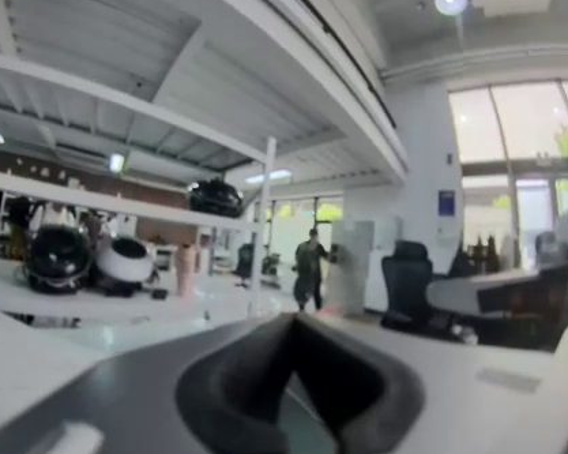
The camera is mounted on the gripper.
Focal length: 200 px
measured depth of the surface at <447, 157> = 291.0 centimeters
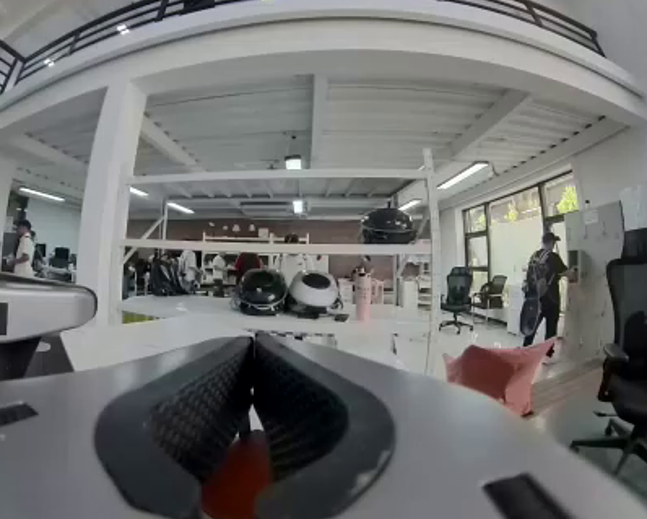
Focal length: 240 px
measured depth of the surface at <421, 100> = 209.7 centimeters
